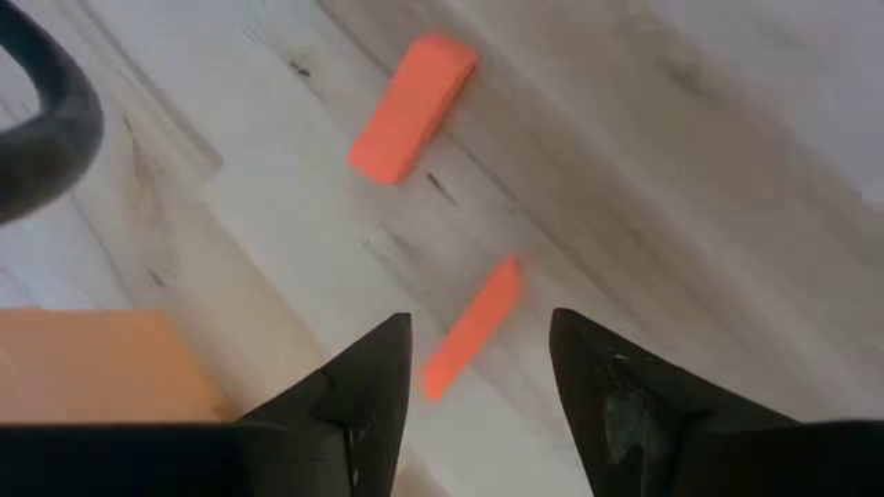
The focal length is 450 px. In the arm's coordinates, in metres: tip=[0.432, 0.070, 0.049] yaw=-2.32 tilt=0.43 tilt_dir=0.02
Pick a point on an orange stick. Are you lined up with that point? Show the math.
Orange stick: at (492, 304)
Where the gripper would land: (521, 298)
Offset right in the image ≈ -0.010 m
Offset up in the image ≈ -0.002 m
Image right, in the arm's axes = (cos(yaw), sin(yaw)) = (cos(-2.32), sin(-2.32)) = (-0.681, -0.732)
Image up, in the arm's axes = (-sin(yaw), cos(yaw)) = (0.732, -0.681)
Move = offset right × image right + offset up × image up = -0.010 × (-0.681, -0.732) + (-0.002) × (0.732, -0.681) = (0.005, 0.009) m
Target = tip + move = (0.432, 0.070) + (0.005, 0.009) = (0.437, 0.079) m
Distance to move = √(0.005² + 0.009²) = 0.010 m
Lined up (within 0.02 m)? 0.010 < 0.02, so yes
